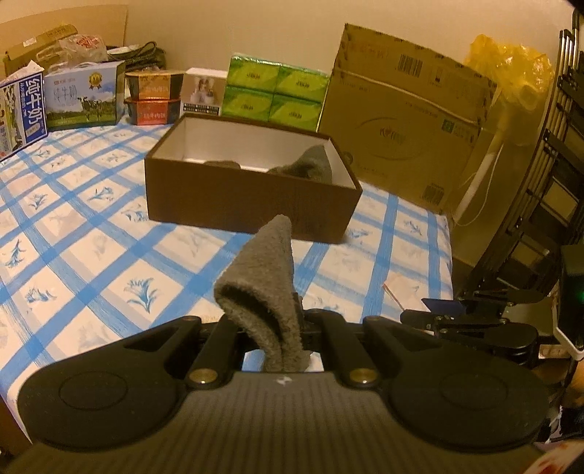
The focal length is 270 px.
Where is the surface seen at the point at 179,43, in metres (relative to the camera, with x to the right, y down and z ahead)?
(-0.587, -1.061, 1.182)

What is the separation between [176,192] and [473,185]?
39.99 inches

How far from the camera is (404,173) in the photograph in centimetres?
64.9

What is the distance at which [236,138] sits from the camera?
586mm

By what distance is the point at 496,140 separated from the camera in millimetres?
716

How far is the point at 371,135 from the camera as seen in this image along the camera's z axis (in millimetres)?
635

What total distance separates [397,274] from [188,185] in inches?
15.12

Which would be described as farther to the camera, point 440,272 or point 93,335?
point 440,272

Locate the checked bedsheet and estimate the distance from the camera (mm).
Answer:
(91, 233), 367 mm

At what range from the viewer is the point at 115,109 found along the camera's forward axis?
0.683 metres

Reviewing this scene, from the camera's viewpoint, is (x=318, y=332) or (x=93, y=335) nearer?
(x=318, y=332)

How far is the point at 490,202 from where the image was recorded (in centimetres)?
95.9

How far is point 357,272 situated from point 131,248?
36.6 centimetres

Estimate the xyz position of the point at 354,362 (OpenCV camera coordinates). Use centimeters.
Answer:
(1.9, 3.5, 6.5)

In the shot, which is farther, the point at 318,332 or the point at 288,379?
the point at 318,332

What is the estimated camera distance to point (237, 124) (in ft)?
1.856

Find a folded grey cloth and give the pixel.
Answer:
(266, 288)

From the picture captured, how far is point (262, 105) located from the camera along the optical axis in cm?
66.7

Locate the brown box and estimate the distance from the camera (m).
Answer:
[234, 197], 0.408 m
